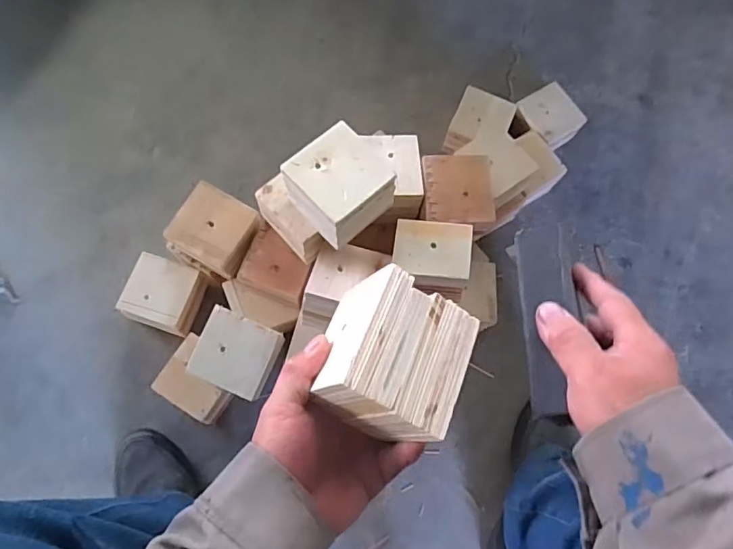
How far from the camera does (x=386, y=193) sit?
1.924 ft

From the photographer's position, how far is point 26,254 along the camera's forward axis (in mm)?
849

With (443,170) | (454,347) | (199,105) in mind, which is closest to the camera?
(454,347)

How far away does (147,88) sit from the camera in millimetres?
969

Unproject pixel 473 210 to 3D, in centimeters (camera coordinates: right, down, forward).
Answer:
(13.4, -8.0, 64.6)

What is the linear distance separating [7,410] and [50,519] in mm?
501

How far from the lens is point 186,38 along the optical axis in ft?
3.374

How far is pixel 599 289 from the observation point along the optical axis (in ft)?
1.271

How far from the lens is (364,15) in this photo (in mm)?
1031

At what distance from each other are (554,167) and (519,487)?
19.37 inches

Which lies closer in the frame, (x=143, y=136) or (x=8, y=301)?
(x=8, y=301)

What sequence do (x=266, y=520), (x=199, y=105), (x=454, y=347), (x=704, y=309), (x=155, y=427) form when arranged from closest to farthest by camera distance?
(x=266, y=520) → (x=454, y=347) → (x=155, y=427) → (x=704, y=309) → (x=199, y=105)

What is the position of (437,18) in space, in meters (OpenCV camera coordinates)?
(0.141, -0.510, 1.029)

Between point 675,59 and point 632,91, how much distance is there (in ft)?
0.430

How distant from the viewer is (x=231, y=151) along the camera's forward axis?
0.925 m

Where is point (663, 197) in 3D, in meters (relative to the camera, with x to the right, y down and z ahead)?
(0.528, -0.137, 0.920)

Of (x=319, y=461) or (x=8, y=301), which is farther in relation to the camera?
(x=8, y=301)

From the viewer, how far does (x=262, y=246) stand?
0.700m

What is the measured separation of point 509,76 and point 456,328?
0.786m

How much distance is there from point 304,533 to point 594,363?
215mm

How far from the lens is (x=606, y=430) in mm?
316

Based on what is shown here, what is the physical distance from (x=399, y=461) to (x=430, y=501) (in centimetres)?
43.6

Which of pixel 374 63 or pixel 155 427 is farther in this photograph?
pixel 374 63
